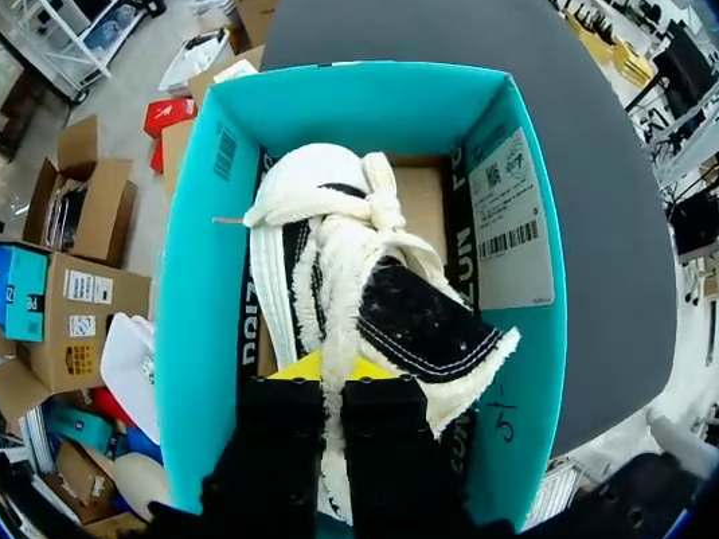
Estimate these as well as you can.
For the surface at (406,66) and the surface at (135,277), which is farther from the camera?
surface at (135,277)

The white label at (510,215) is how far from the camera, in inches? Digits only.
6.5

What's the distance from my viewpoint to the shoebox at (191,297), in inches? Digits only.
5.9

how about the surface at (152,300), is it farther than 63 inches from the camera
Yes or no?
No

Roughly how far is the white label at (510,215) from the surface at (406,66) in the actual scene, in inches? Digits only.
4.6

